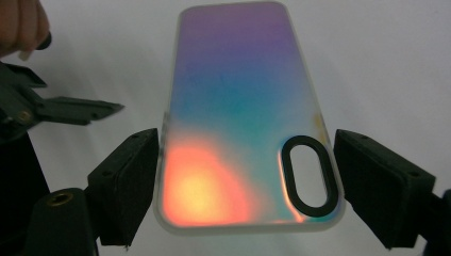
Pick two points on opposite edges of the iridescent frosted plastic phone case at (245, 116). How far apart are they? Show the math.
Real size ≈ 6.2 cm
Edges: (166, 119), (321, 115)
Apparent size = √((321 − 166)² + (119 − 115)²) = 155 px
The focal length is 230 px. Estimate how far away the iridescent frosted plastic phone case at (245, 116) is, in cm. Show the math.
Depth = focal length × real size ÷ apparent size = 230 × 6.2 ÷ 155 = 9.2 cm
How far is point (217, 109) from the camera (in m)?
0.094
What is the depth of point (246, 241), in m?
0.198
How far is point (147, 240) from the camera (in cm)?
20.1
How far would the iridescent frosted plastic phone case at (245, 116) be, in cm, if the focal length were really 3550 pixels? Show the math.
Depth = focal length × real size ÷ apparent size = 3550 × 6.2 ÷ 155 = 142.0 cm
